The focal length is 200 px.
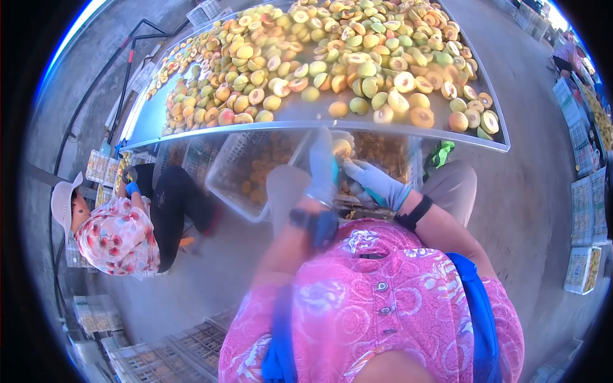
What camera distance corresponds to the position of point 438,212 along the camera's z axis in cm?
32.4

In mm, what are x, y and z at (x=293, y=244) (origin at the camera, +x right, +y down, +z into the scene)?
(-55, 93, 361)

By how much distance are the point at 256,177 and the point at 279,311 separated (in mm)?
810

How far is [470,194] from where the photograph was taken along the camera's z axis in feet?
1.359

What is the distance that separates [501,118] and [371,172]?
49.4 cm

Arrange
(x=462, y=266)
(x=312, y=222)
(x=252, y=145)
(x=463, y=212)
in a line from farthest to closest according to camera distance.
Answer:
(x=252, y=145)
(x=463, y=212)
(x=312, y=222)
(x=462, y=266)

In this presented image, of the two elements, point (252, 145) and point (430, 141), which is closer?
point (430, 141)

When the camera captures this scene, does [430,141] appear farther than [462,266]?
Yes

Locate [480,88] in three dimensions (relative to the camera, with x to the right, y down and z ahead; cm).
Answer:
(56.4, -38.2, 44.7)

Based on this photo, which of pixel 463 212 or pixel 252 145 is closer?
pixel 463 212

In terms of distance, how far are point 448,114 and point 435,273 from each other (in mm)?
478

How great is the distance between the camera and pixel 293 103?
58.2 cm

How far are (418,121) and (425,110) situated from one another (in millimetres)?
49

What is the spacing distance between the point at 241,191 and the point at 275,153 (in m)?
0.270

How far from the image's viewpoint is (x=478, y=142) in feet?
1.303

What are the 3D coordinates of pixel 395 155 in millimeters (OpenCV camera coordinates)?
(288, -161, 734)

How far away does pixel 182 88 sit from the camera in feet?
2.302

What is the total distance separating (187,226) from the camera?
105.2 centimetres

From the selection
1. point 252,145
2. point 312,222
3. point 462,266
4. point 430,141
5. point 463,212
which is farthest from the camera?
point 252,145

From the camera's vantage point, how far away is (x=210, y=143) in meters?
1.020

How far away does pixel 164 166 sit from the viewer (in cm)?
99.4

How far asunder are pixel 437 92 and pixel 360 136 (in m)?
0.367

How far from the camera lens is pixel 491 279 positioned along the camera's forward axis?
7.50 inches
